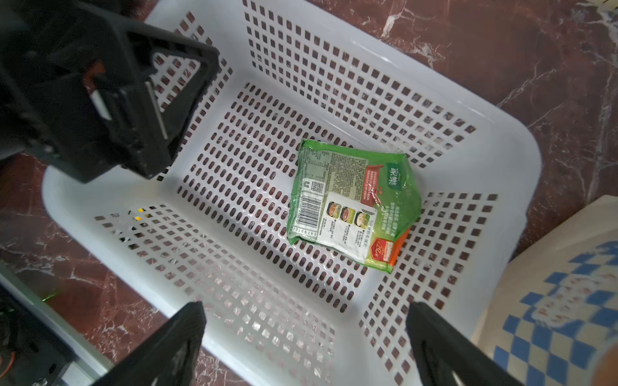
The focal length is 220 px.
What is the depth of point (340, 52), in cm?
20.2
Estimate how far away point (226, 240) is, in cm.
26.9
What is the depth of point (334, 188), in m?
0.265
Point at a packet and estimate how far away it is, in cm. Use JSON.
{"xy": [355, 203], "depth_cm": 26.4}
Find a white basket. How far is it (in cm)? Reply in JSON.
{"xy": [305, 315], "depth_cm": 23.5}
